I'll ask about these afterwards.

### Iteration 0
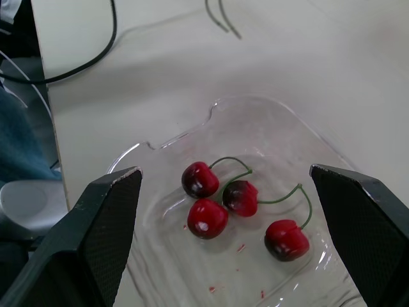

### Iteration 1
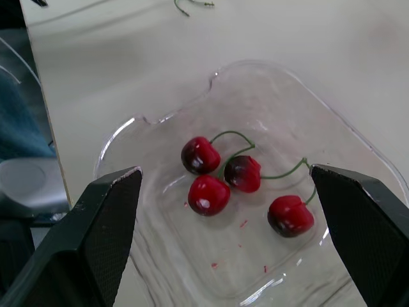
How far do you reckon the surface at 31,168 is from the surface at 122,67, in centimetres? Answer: ~23.3 centimetres
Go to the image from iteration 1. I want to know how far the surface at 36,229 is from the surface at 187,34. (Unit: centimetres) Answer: ~32.9 centimetres
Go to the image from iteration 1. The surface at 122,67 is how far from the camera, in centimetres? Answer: ~27.7 centimetres
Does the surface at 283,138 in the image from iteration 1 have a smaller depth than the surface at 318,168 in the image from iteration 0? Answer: no
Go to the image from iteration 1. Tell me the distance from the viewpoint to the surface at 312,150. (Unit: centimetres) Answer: ~21.8 centimetres
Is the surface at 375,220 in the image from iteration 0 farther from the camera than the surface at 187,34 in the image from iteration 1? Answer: no
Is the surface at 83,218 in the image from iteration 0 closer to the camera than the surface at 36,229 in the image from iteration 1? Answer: yes
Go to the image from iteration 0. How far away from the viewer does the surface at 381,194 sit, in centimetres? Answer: ~6.9 centimetres
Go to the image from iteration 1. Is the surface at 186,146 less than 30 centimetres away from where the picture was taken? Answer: yes
